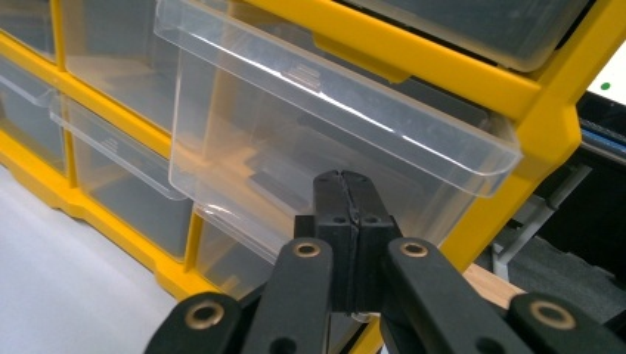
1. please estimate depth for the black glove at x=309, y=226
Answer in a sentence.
No black glove in view, so I can't say.
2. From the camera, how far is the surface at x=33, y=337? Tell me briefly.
Looks like 7.3 in.
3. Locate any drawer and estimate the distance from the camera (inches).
x=296, y=126, 5.3 in
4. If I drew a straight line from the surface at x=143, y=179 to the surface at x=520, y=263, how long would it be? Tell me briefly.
Estimated: 61.7 in.
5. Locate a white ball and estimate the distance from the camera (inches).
The camera can't see the white ball from here.
